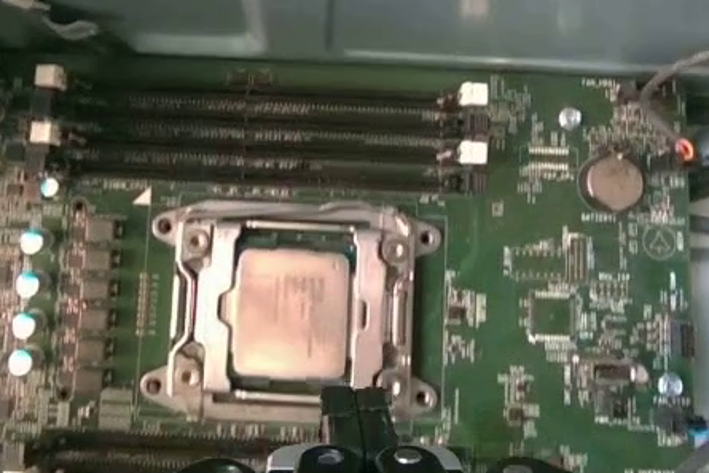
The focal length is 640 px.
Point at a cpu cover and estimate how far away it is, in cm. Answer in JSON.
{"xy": [204, 300], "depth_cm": 21.9}
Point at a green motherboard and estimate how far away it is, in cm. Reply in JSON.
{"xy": [558, 293], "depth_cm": 22.6}
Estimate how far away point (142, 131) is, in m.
0.23
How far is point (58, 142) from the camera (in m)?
0.22
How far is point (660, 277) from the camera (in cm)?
22.7
